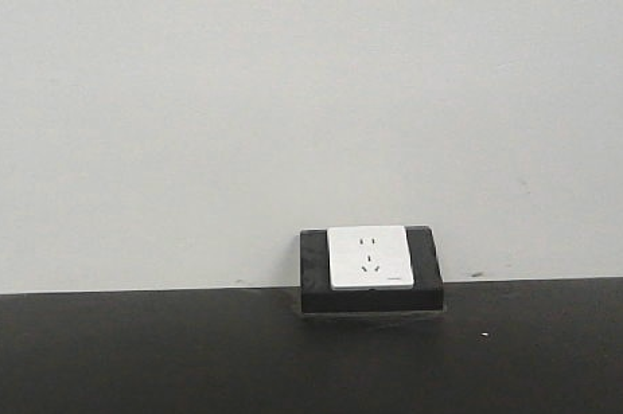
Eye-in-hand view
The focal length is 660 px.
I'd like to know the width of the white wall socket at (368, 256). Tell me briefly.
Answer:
Around 8.2 centimeters across.
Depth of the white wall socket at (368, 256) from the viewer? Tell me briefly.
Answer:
It's about 68.8 centimeters away.
